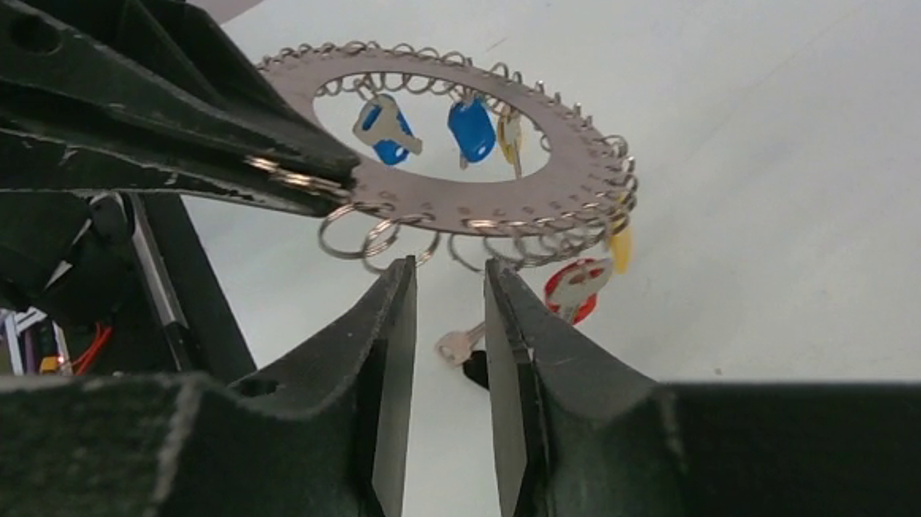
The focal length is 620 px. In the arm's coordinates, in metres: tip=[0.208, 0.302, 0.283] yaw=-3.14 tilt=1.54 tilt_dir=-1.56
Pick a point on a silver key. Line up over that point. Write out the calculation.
Silver key: pixel (455, 348)
Going straight down, the gripper lands at: (547, 501)
Offset right in the image ≈ -0.051 m
Offset up in the image ≈ 0.095 m
Image right, in the arm's axes = (cos(yaw), sin(yaw)) = (cos(-3.14), sin(-3.14)) = (-1.000, -0.002)
Image up, in the arm's axes = (-sin(yaw), cos(yaw)) = (0.002, -1.000)
Move = offset right · image right + offset up · image up = -0.051 · (-1.000, -0.002) + 0.095 · (0.002, -1.000) = (0.051, -0.095) m
Goal = tip + move = (0.208, 0.302) + (0.051, -0.095) = (0.259, 0.207) m
Length of the move = √(0.051² + (-0.095)²) = 0.108 m
Already lined up (within 0.02 m)? 0.108 ≥ 0.02, so no
